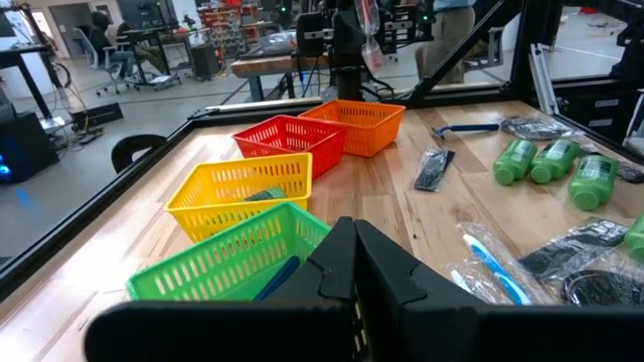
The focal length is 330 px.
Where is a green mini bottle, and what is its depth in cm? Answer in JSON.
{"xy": [510, 166], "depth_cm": 44.8}
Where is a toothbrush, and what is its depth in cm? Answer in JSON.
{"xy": [513, 290], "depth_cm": 28.5}
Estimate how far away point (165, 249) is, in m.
0.41
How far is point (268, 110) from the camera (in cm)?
90.6
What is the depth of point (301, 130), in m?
0.62
